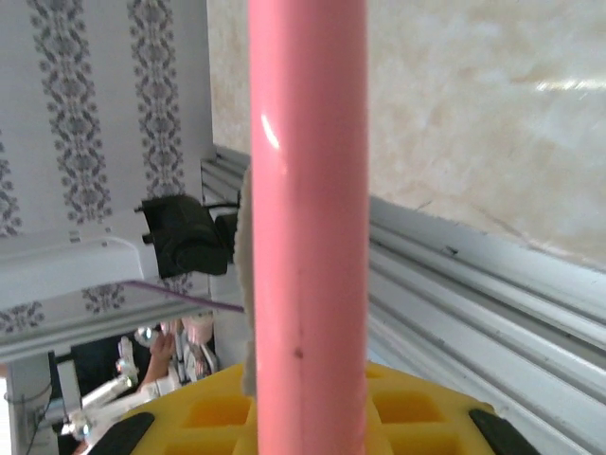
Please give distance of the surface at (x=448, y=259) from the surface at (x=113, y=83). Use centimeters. Roughly 60.9 cm.
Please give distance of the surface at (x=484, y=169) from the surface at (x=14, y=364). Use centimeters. Roughly 88.4 cm.
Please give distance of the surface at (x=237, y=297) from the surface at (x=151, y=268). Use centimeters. Roughly 28.1 cm.
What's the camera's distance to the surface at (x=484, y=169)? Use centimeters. Roughly 21.3 cm.
